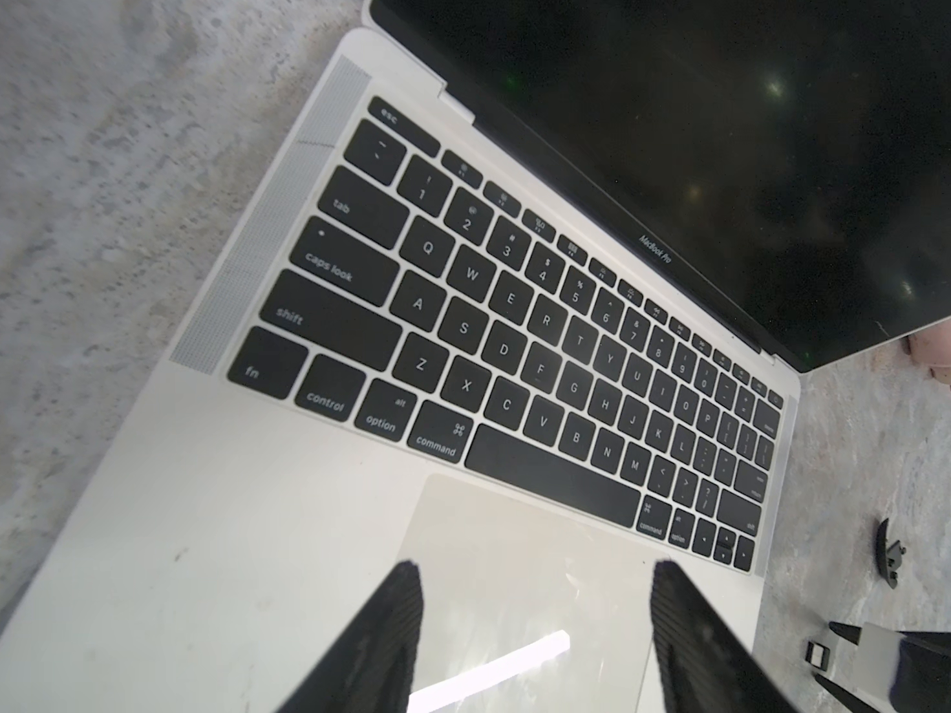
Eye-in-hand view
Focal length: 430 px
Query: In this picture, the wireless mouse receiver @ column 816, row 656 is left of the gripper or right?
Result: My answer: right.
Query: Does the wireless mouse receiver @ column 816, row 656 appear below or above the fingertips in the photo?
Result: The wireless mouse receiver @ column 816, row 656 appears below the fingertips in the photo.
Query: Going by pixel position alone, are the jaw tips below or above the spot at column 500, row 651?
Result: The jaw tips appear above the spot at column 500, row 651 in the picture.
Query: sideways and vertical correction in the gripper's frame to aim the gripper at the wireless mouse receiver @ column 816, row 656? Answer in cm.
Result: Move the gripper 18.3 centimeters to the right and 21.9 centimeters down.
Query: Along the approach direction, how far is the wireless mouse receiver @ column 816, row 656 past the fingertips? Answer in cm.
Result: Looks like 10.2 centimeters.
